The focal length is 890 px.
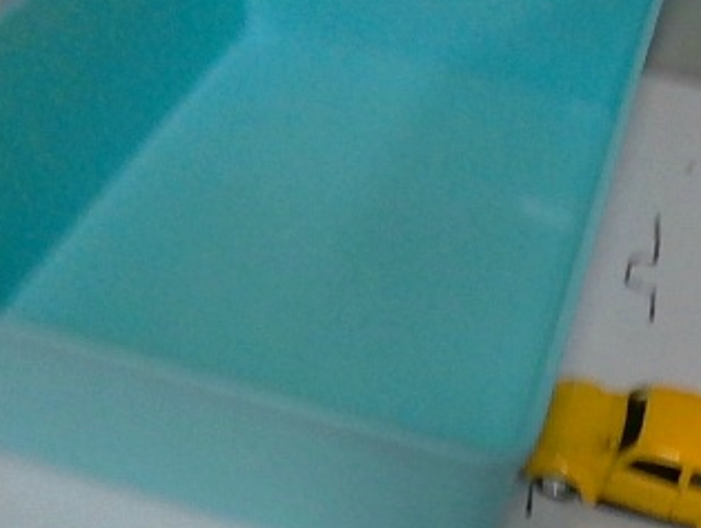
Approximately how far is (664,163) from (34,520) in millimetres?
382

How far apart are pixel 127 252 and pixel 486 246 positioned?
0.174 meters

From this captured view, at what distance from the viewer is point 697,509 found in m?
0.301

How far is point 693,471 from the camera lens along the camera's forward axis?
0.291m

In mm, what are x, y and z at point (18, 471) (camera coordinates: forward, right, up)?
(352, -125, -79)

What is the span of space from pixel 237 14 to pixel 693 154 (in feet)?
0.906

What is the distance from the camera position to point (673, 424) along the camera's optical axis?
0.300 meters

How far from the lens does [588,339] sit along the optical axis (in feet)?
1.343

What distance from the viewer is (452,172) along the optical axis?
1.643 ft

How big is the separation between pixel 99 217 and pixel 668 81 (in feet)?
1.036

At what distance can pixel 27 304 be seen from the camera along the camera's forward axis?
405mm

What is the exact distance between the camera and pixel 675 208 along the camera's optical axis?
48.5cm

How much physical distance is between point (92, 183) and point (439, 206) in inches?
6.73

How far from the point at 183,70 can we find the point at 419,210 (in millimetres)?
143

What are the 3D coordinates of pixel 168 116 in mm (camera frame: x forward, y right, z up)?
(491, -92, 75)

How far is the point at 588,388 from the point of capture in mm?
338

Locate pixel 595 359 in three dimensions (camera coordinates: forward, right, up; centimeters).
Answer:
(39.9, 11.3, -4.4)

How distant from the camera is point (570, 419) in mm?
326
